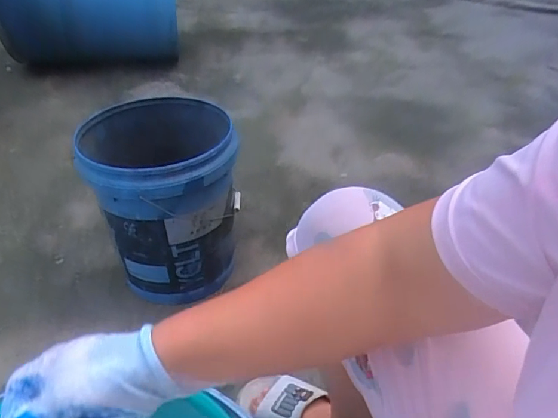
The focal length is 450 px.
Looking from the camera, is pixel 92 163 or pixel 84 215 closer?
pixel 92 163

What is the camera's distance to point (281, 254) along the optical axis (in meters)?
1.297

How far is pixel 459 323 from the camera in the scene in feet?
1.133

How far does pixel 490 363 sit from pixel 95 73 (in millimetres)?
2071

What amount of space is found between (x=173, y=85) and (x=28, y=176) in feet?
2.959

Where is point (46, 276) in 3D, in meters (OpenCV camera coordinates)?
(-0.576, 0.168, 1.102)

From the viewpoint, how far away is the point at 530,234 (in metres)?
0.252

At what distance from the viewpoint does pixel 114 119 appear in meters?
0.976

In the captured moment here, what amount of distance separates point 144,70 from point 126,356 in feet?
6.198

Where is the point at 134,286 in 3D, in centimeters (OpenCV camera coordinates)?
(-33.4, 18.0, 102.7)

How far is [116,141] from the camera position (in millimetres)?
1019

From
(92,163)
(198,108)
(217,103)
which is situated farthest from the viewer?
(217,103)

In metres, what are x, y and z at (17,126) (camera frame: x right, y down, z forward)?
(-0.915, -0.288, 1.560)

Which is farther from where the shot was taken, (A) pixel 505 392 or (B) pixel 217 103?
(B) pixel 217 103

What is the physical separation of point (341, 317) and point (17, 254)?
108.0 centimetres

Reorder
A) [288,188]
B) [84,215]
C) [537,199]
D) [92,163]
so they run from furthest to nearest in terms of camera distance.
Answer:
[288,188], [84,215], [92,163], [537,199]

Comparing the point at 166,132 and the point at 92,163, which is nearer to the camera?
the point at 92,163

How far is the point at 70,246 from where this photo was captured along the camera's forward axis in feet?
3.844

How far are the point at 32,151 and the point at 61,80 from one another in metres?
0.678

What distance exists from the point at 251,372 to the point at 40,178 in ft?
4.420

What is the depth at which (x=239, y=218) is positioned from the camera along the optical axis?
130.7 cm

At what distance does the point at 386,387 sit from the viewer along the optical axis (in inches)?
17.96

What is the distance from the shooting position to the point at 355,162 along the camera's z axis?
1.668 metres
